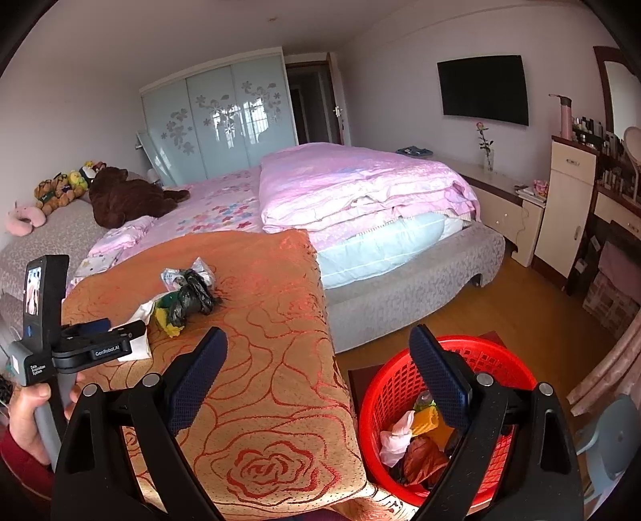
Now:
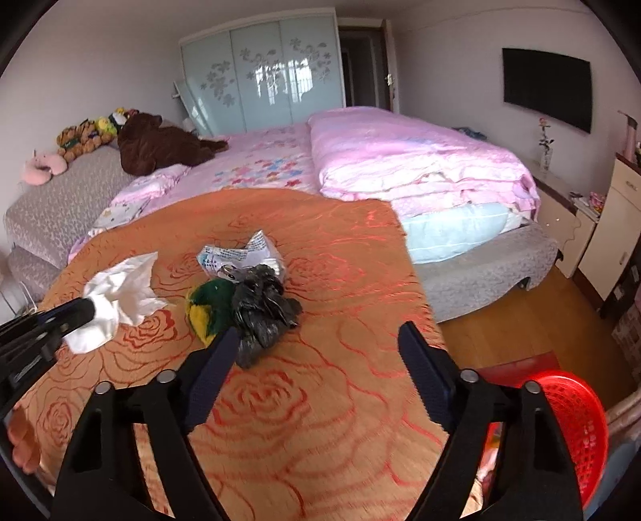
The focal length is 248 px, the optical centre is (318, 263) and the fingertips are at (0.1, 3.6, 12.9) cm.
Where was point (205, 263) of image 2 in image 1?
[165, 278]
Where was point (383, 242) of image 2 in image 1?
[289, 259]
